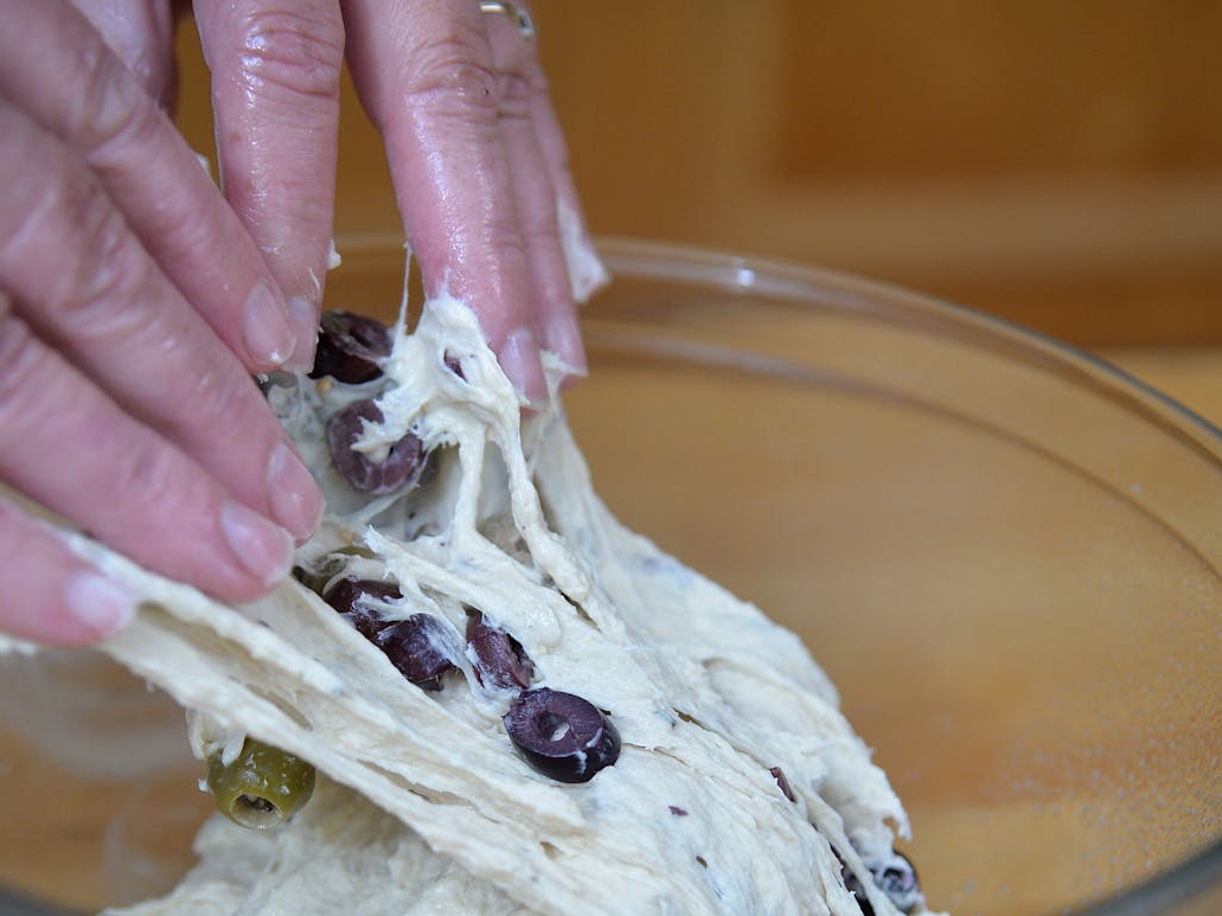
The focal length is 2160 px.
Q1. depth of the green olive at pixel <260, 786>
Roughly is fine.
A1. 0.31 metres

